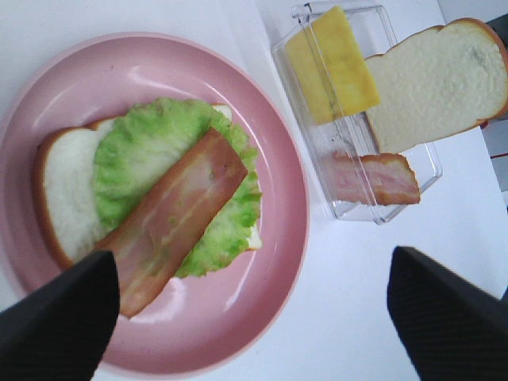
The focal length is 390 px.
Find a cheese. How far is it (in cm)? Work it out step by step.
Location: (352, 79)
Endpoints: (311, 25), (350, 114)
Size in pixels = √((350 − 311)² + (114 − 25)²) = 97 px
Real size ≈ 7.7 cm
Depth = focal length × real size ÷ size in pixels = 390 × 7.7 ÷ 97 = 31.0 cm
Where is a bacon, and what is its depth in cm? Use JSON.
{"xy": [151, 245], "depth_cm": 21.7}
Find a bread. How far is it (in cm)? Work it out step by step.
Location: (441, 81)
Endpoints: (419, 32), (453, 134)
Size in pixels = √((453 − 419)² + (134 − 32)²) = 108 px
Real size ≈ 10.0 cm
Depth = focal length × real size ÷ size in pixels = 390 × 10.0 ÷ 108 = 36.1 cm
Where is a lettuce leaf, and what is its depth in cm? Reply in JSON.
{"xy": [148, 139], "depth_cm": 23.5}
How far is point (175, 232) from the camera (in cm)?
22.8
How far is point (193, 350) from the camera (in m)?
0.24
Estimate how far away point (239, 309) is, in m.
0.28
